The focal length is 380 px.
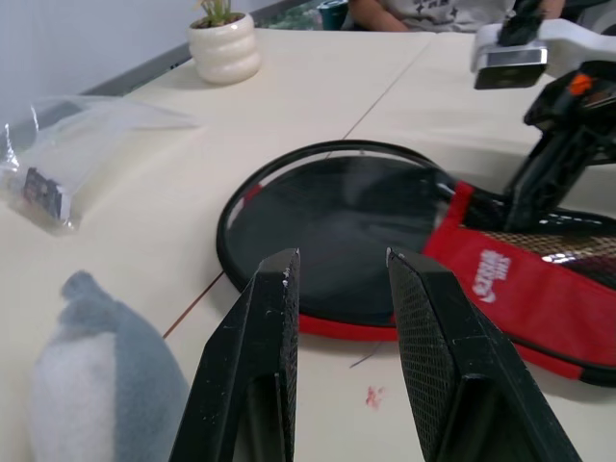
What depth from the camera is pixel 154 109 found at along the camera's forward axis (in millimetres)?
460

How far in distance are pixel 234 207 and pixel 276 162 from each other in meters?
0.062

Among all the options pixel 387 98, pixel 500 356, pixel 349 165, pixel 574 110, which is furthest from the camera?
pixel 387 98

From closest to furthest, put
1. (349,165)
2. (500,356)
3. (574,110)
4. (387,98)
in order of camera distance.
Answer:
1. (500,356)
2. (574,110)
3. (349,165)
4. (387,98)

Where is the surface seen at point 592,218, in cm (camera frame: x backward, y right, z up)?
(-23.1, 17.8, 1.0)

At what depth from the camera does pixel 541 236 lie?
0.757 feet

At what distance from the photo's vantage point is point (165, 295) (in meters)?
0.261

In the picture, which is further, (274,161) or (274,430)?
(274,161)

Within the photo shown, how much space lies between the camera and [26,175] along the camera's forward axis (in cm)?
36.5

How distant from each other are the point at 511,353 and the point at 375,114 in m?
0.392

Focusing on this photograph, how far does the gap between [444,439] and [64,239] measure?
1.154 feet

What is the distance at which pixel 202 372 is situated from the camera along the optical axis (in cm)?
6.1

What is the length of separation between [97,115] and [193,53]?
178 millimetres

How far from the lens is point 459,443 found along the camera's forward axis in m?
0.063

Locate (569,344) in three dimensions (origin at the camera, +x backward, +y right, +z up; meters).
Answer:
(-0.185, 0.130, -0.055)

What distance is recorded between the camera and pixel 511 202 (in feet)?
0.791

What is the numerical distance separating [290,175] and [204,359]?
26.6 cm

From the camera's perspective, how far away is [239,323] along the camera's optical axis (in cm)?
6.8

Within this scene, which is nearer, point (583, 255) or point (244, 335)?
point (244, 335)

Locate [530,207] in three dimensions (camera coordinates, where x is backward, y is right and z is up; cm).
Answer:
(-23.5, 14.1, 1.7)

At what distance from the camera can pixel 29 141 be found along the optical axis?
39.7cm

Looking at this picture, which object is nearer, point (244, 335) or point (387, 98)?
point (244, 335)

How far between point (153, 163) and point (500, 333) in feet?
1.309
